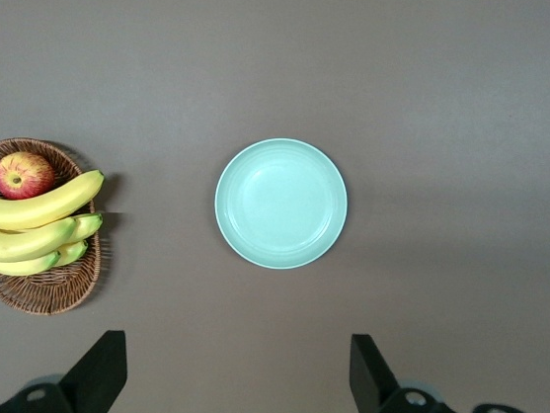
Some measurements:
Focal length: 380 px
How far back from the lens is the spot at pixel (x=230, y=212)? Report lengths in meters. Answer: Approx. 0.591 m.
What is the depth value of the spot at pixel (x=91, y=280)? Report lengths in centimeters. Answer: Approx. 59.2 cm.
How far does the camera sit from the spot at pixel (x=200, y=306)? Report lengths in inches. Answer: Approx. 24.7 in.
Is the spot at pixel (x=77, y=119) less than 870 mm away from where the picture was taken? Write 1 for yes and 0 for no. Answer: 1
